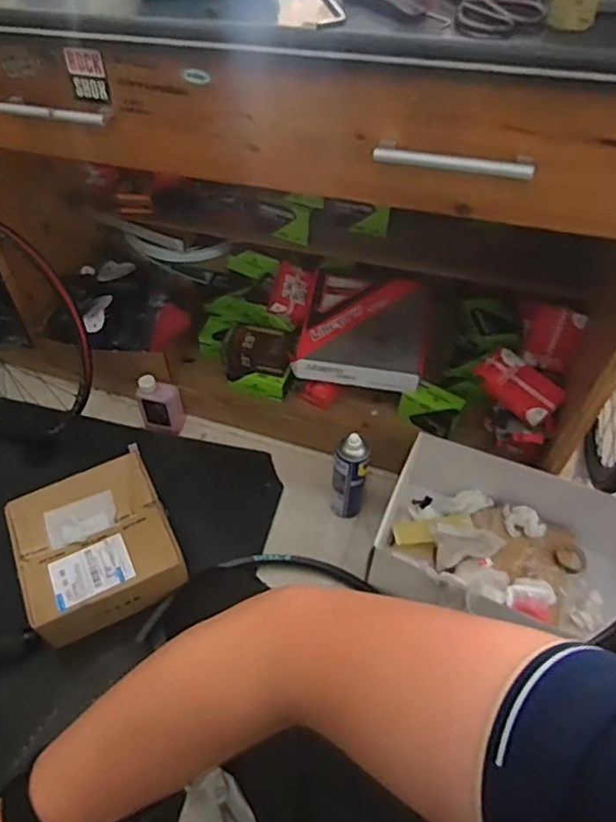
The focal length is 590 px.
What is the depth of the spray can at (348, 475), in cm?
113.1
